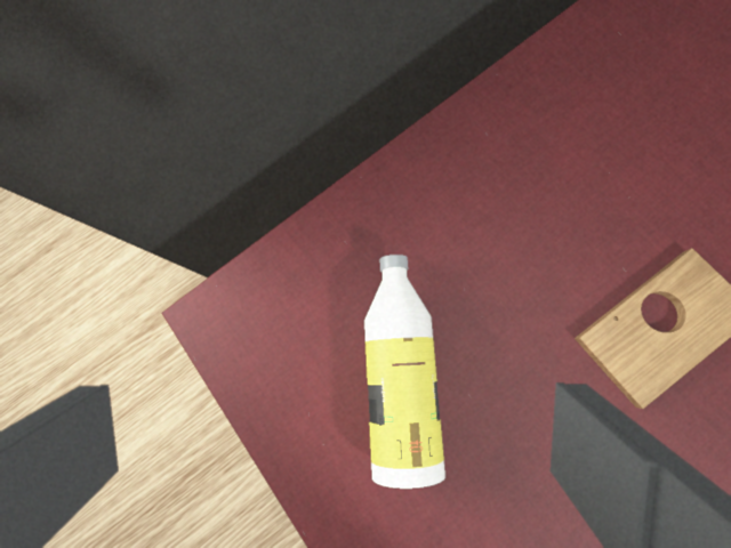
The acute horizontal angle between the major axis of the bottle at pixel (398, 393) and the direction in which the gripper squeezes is 87°.
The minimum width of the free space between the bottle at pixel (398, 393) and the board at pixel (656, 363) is 15.7 cm.
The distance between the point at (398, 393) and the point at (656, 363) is 27.2 cm.
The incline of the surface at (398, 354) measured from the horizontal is 3°.
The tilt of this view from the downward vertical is 14°.
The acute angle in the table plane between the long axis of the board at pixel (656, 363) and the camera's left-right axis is 37°.
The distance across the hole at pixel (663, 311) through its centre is 4.4 cm.
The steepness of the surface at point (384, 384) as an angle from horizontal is 29°.
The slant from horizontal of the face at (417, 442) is 17°.
